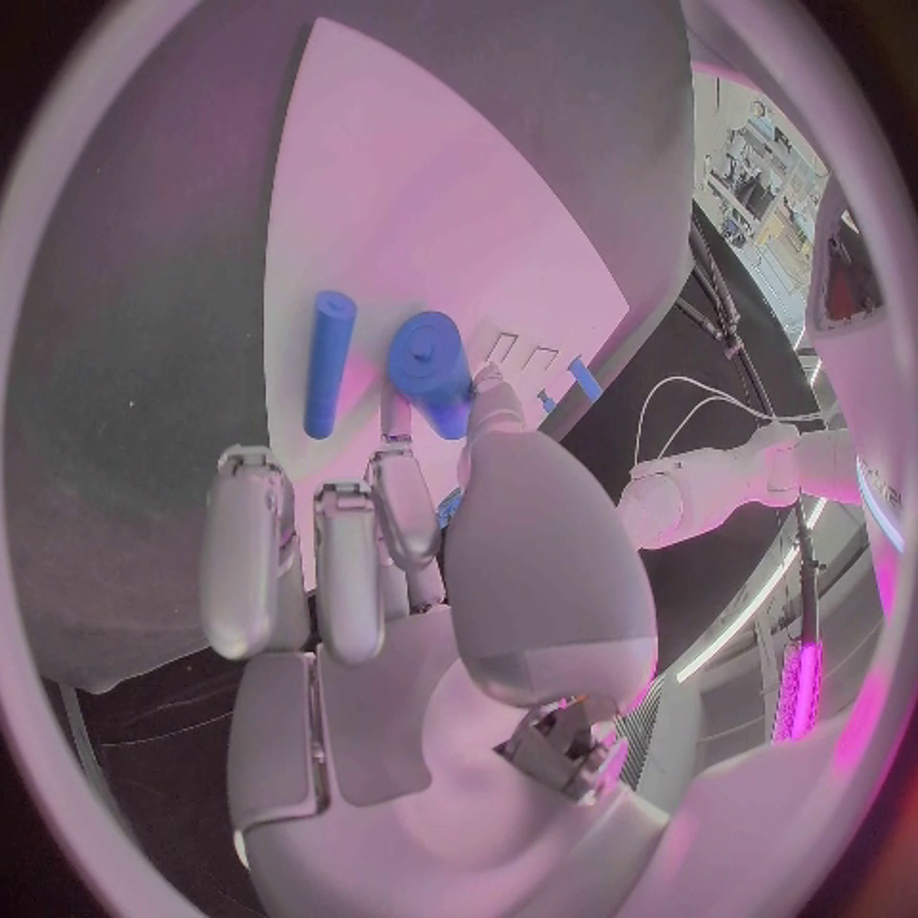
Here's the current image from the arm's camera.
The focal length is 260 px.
What size is the blue cylinder along its longest edge?
A: 9 centimeters B: 5 centimeters
B

Can you tell how far the blue cylinder is from the camera?
A: 17 centimeters B: 8 centimeters C: 4 centimeters
B

